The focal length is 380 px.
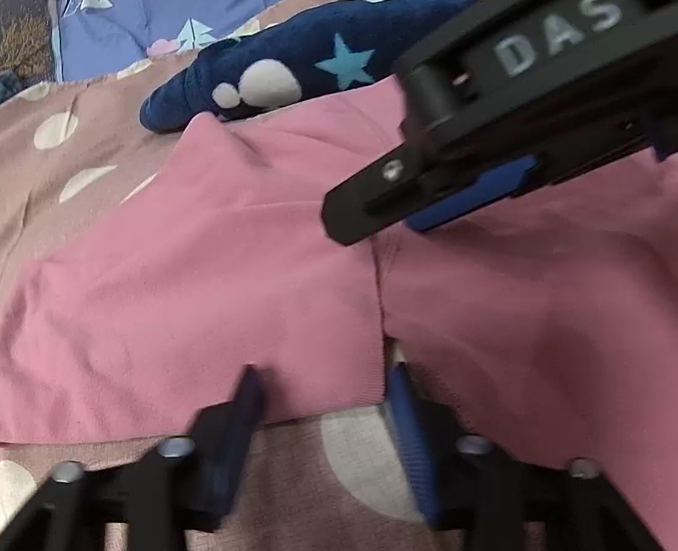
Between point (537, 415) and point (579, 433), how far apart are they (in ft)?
0.058

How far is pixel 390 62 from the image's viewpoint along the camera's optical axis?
298 mm

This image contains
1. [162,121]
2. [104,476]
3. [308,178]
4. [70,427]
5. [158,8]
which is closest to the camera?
[104,476]

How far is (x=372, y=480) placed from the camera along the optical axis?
0.346 feet

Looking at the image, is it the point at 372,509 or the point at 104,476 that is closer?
the point at 104,476

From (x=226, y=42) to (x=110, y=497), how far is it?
429 millimetres

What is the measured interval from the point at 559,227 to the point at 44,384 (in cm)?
25.0

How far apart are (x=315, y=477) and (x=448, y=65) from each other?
11.6 centimetres

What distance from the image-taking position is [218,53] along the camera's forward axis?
335mm

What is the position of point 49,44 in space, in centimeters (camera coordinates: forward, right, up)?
(56.9, -67.0, 54.4)

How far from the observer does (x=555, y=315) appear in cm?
13.0

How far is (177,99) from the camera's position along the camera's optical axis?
34.1 centimetres

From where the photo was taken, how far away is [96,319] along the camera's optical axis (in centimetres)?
15.1

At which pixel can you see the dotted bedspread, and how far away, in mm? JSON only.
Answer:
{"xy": [85, 148], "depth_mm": 356}

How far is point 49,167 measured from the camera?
33.5cm

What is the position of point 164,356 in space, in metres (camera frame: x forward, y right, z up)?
(0.133, -0.067, -0.031)

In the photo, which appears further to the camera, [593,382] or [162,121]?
[162,121]

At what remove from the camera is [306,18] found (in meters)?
0.305
